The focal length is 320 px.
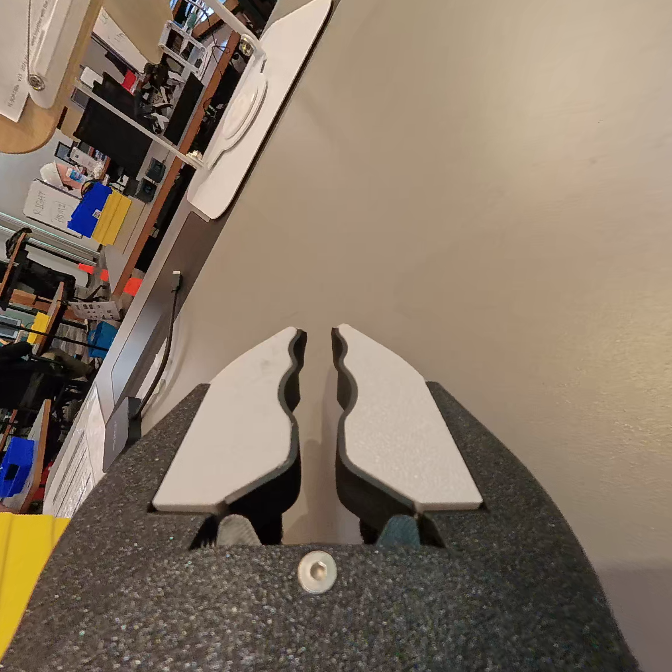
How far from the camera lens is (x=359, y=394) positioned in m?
0.090

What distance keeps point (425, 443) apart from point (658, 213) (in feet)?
0.324

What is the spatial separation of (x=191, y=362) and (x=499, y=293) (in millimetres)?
250

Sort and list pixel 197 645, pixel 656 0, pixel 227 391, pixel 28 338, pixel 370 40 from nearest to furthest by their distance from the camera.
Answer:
pixel 197 645 → pixel 227 391 → pixel 656 0 → pixel 370 40 → pixel 28 338

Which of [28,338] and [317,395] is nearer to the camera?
[317,395]

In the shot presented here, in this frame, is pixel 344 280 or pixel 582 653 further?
pixel 344 280

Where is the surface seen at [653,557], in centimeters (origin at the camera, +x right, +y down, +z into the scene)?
(7.6, 5.3, 7.8)

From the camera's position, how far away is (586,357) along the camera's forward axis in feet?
0.329

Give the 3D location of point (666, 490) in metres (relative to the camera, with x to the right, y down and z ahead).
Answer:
(0.080, 0.038, 0.081)

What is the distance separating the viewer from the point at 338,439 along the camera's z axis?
7.6 centimetres

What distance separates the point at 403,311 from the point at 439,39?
16.2 cm

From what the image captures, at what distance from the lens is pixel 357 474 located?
0.068 m

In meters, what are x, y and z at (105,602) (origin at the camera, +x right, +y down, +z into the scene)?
(-0.036, 0.041, 0.045)

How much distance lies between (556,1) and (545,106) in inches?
2.08

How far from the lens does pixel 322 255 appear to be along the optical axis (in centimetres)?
20.2

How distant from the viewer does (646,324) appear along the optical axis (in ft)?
0.310

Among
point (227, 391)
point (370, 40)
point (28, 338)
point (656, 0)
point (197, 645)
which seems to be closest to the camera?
point (197, 645)

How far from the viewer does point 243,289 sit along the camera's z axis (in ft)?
0.842

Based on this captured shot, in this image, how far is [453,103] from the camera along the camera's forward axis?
170mm

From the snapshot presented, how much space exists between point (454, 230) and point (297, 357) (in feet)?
0.292

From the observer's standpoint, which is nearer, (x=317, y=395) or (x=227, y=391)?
(x=227, y=391)

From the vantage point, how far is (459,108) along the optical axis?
0.543 feet

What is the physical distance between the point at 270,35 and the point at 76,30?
19.9cm
